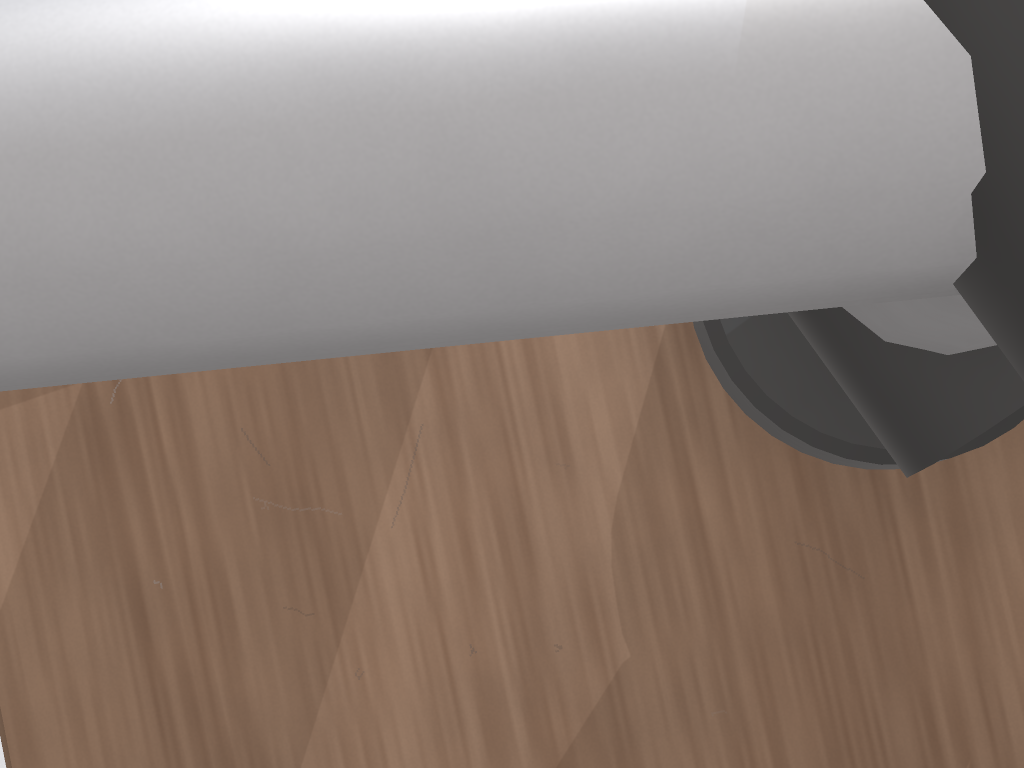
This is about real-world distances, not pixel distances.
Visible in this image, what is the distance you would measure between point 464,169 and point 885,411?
1.016 feet

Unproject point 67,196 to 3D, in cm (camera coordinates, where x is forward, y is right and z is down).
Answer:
(30.4, -5.4, -2.3)

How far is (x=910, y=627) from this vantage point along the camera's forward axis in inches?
27.44

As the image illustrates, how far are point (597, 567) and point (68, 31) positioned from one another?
41.3cm

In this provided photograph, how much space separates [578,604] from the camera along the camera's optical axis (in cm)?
69.7

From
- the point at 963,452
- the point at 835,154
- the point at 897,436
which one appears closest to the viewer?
the point at 835,154

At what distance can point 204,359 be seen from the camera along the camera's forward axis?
1.067 feet

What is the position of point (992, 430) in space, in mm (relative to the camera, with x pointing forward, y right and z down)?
(668, 128, 12)

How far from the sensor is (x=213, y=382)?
27.64 inches

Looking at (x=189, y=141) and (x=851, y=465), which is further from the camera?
(x=851, y=465)

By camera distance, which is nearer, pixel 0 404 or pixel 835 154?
pixel 835 154

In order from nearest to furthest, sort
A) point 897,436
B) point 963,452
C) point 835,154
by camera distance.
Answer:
point 835,154 → point 897,436 → point 963,452

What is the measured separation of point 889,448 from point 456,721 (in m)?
0.161

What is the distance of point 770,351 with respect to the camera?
66.8 cm

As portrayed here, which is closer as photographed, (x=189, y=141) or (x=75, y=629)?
(x=189, y=141)

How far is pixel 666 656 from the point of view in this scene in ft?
2.284

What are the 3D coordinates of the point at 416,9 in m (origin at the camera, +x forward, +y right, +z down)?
(0.297, -0.011, -0.044)

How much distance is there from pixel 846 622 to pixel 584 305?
0.400m

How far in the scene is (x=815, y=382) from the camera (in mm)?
667

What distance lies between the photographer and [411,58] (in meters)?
0.297

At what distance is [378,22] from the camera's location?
0.298 m

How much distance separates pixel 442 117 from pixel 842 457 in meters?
0.389

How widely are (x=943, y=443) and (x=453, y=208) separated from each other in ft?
0.994
